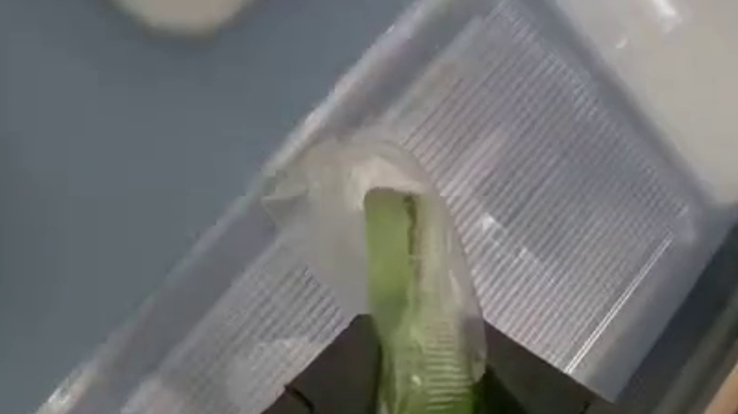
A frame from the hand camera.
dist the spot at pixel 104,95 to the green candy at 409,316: 137 mm.
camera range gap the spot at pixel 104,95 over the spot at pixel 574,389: 105 mm.
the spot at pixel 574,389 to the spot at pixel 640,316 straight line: 177 mm.
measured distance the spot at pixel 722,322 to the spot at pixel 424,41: 153 mm.
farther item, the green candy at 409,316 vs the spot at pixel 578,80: The spot at pixel 578,80.
